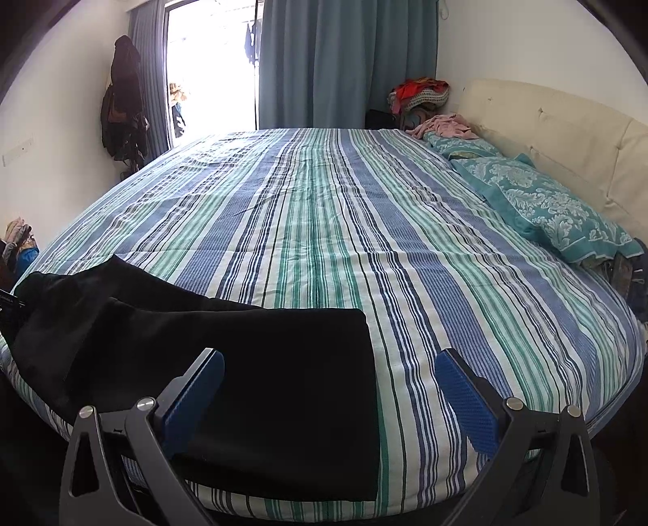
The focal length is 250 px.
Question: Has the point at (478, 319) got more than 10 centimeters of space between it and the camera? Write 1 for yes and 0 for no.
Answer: 1

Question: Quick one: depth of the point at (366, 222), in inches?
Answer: 18.2 inches

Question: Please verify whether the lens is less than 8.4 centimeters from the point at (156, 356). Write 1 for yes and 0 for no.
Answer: 0

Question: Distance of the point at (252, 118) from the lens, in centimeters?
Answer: 233.3 centimeters

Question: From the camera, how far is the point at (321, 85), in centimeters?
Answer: 176.2 centimeters

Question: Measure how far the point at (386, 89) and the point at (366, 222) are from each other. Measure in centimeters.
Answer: 226.3 centimeters

